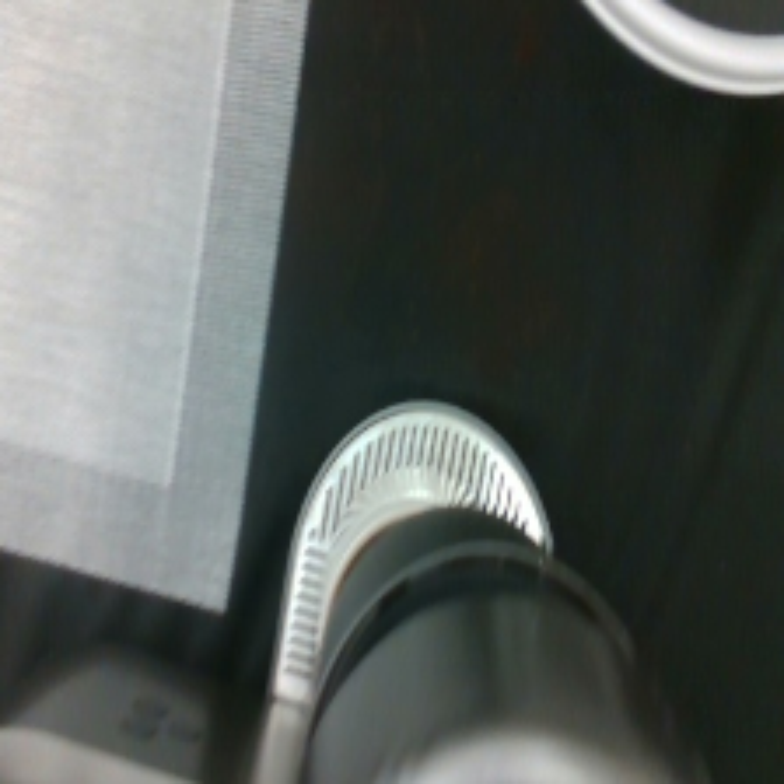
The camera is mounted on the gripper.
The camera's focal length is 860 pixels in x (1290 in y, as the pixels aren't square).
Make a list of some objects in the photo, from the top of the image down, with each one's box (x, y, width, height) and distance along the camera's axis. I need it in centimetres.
1. gray placemat: [0, 0, 308, 609]; 48.7 cm
2. white plate: [584, 0, 200, 94]; 47.8 cm

